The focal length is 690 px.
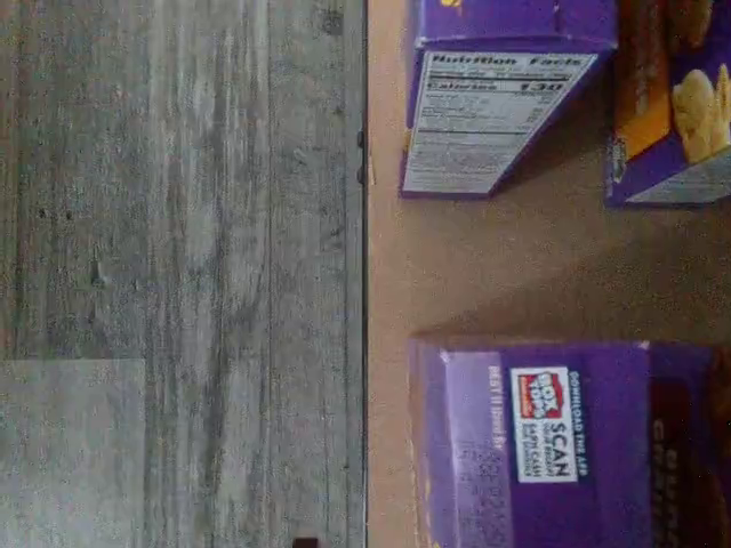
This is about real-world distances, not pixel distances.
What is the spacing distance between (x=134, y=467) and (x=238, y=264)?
138 mm

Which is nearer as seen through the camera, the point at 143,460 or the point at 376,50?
the point at 376,50

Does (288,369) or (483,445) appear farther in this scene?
(288,369)

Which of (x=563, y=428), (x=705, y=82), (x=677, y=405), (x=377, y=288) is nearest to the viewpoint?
(x=563, y=428)

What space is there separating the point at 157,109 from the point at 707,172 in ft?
1.046

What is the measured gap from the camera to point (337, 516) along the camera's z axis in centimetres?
42.1

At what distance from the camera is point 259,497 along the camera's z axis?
16.58 inches

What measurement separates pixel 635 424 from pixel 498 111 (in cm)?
10.2

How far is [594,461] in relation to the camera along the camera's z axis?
151 millimetres

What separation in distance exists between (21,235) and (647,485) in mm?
400

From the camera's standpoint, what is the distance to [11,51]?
43.5cm

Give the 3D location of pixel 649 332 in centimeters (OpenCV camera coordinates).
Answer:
(14.0, 2.4, 35.4)

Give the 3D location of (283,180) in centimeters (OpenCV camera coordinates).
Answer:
(-5.7, -6.6, 43.1)

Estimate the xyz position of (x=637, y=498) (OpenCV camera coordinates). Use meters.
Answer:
(0.057, 0.046, 0.151)

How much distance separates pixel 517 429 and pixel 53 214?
1.213ft

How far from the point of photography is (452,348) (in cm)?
15.8

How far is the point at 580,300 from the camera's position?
0.355 metres

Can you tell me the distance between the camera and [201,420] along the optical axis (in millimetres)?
423

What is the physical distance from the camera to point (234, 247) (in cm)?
42.9

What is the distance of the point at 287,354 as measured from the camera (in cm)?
42.6

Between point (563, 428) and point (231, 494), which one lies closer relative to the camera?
point (563, 428)

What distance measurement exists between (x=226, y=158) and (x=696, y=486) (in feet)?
1.034

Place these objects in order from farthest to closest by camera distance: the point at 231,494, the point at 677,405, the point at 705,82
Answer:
the point at 231,494
the point at 677,405
the point at 705,82
